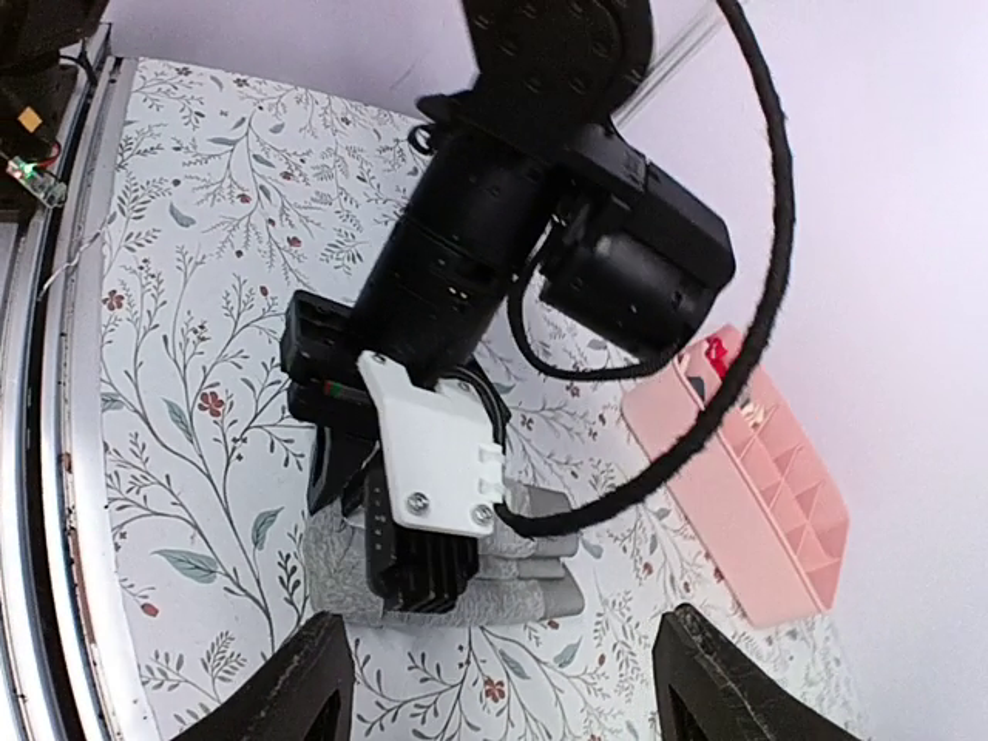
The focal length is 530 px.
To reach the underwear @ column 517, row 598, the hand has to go right.
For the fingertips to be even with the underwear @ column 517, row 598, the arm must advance 14.3 centimetres.
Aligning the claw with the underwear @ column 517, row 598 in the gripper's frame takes 1.2 centimetres to the right and 16.1 centimetres down.
